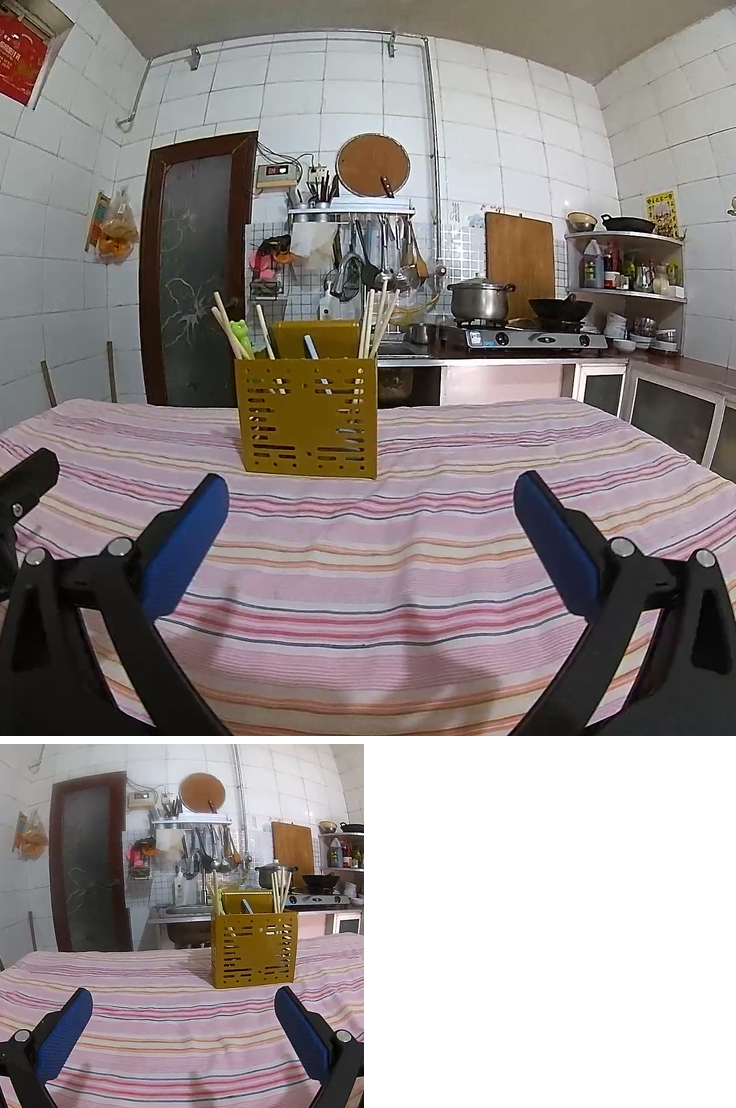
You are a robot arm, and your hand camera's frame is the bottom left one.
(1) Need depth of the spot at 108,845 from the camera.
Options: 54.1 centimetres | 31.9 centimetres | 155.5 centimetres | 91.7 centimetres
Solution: 155.5 centimetres
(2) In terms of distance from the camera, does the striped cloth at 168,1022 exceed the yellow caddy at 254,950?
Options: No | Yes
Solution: No
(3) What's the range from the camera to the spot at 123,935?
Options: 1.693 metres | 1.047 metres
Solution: 1.693 metres
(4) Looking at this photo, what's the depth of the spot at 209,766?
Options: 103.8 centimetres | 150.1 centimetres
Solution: 150.1 centimetres
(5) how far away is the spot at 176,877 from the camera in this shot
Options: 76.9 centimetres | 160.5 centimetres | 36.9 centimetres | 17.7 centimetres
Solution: 160.5 centimetres
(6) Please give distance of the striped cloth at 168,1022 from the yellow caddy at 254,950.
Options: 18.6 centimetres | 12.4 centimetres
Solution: 18.6 centimetres
